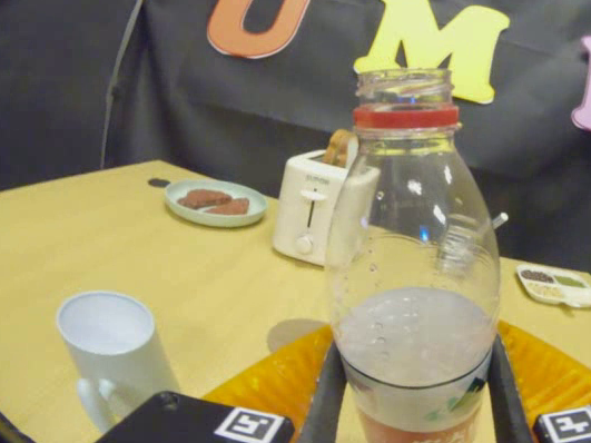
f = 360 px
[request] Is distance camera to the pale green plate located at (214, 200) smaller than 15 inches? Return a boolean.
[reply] false
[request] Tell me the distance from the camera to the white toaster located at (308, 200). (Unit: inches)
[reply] 20.0
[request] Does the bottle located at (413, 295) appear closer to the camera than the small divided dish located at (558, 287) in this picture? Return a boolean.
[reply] true
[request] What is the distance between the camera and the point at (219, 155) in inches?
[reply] 37.1
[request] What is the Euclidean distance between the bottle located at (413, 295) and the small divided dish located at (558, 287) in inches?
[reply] 22.8
